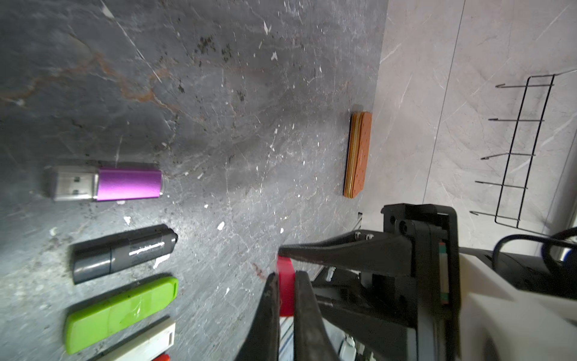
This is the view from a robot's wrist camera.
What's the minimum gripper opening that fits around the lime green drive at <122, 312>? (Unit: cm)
Around 2.1cm across.
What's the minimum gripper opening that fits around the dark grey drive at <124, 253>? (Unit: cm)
Around 2.1cm across.
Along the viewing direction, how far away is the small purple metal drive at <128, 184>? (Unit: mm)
Close to 116mm.
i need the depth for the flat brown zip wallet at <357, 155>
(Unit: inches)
18.3in.
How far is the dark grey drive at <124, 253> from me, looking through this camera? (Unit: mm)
120mm from the camera.
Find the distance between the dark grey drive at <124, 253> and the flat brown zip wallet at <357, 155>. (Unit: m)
I'd say 0.439m.
